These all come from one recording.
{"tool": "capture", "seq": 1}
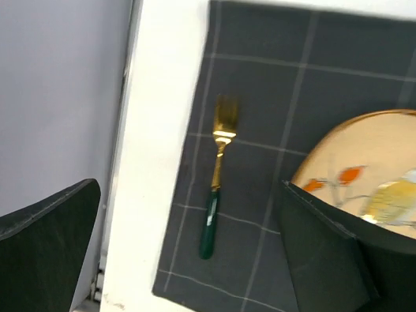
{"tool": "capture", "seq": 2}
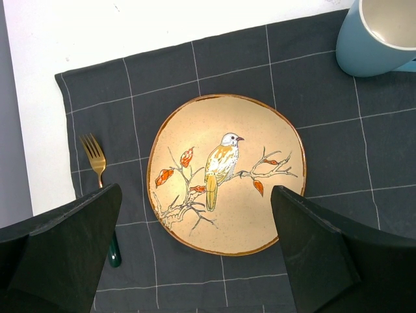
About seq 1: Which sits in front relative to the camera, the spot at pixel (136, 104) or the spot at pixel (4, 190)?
spot at pixel (4, 190)
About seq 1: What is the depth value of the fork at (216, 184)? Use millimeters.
352
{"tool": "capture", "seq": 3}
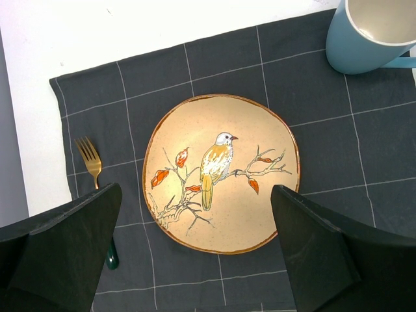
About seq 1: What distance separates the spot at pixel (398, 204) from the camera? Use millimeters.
300
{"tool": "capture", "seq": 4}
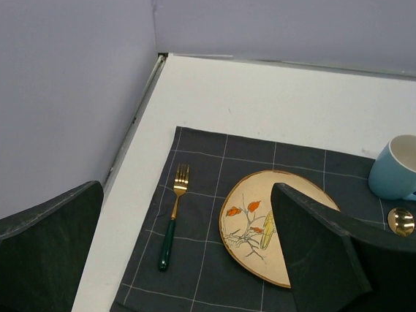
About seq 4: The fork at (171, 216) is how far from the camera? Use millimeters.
487
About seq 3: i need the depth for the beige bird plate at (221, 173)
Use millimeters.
328
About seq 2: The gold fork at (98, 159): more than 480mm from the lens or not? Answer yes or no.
no
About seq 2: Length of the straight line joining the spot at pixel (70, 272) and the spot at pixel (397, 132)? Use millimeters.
350
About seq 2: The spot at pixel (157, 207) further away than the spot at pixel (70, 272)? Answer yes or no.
yes
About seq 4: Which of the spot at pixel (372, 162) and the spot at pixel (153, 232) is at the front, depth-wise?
spot at pixel (153, 232)
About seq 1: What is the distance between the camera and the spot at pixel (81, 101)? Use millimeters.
355
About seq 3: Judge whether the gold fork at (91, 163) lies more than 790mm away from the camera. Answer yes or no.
no
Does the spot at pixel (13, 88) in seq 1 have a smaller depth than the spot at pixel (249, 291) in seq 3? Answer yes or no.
yes
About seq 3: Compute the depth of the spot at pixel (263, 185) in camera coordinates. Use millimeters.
318
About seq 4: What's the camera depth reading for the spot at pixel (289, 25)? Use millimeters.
704
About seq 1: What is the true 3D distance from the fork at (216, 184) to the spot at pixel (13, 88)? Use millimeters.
222
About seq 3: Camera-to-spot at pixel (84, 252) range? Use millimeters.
105
